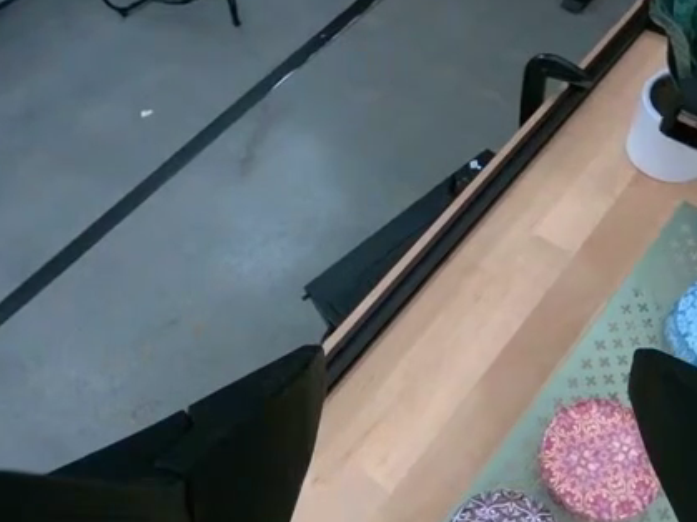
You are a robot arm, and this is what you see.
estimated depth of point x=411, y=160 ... 1.74 m.
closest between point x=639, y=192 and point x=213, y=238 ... Point x=639, y=192.
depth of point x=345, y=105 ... 1.91 m.
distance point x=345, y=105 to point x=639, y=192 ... 1.48 m.
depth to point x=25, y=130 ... 2.11 m.
